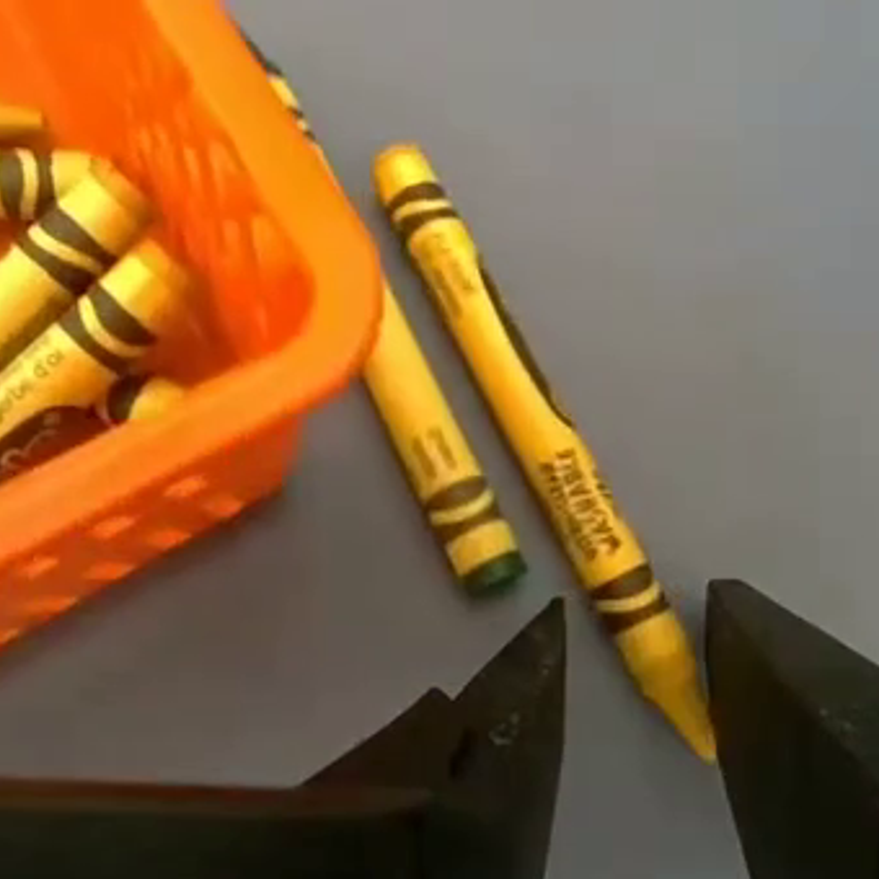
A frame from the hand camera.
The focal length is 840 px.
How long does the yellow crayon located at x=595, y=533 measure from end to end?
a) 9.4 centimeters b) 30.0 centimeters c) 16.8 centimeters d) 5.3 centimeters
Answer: a
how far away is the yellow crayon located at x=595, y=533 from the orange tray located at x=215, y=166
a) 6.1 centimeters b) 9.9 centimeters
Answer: a
